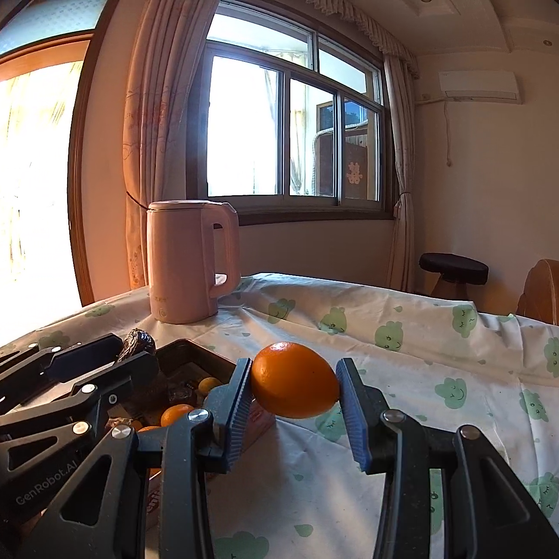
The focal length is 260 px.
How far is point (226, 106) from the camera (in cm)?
111.0
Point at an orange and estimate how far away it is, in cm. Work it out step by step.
Location: (293, 383)
Edges: (250, 380), (337, 380)
Size in pixels = 337 - 250 = 87 px
Actual size ≈ 3.6 cm
Depth = focal length * actual size / size in pixels = 260 * 3.6 / 87 = 10.8 cm
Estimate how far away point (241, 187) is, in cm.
133.9
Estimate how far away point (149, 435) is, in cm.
6.9
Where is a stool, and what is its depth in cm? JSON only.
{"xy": [458, 270], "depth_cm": 166.1}
